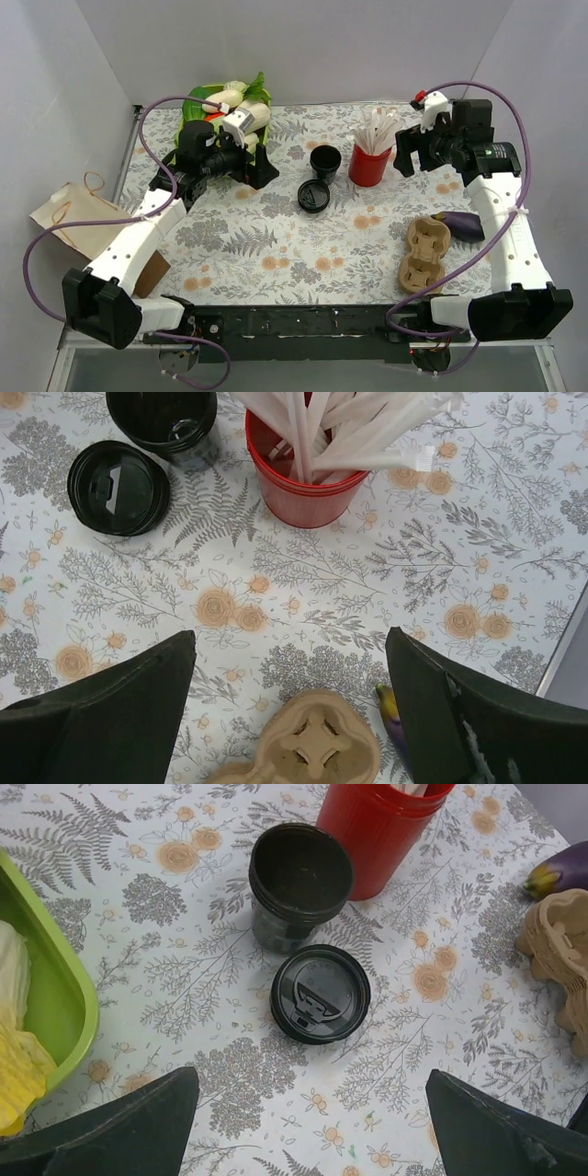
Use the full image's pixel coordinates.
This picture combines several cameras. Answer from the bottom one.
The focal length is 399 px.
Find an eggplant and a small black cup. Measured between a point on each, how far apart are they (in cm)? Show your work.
Eggplant: pixel (582, 865), depth ~ 50.0 cm
Small black cup: pixel (301, 880), depth ~ 37.0 cm
Difference in the image plane ~ 36.1 cm
Depth difference = 50.0 - 37.0 = 13.0 cm
Distance = sqrt(difference in the image plane**2 + depth difference**2) = sqrt(36.1**2 + 13.0**2) = 38.4 cm
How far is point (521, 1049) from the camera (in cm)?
47.8
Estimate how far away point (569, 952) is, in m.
0.50
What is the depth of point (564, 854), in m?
0.51
